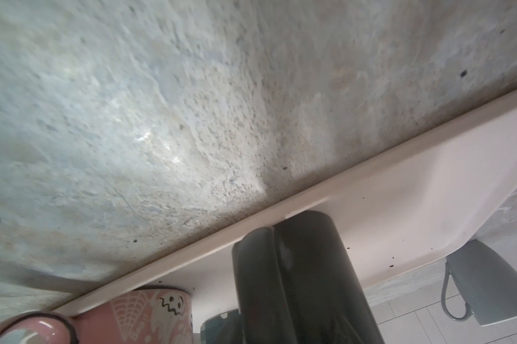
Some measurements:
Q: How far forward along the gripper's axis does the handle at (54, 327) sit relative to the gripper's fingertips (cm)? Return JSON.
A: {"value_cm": 2.2}
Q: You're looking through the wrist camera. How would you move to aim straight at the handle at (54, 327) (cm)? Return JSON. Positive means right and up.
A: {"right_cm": -13.2, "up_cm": -3.0}
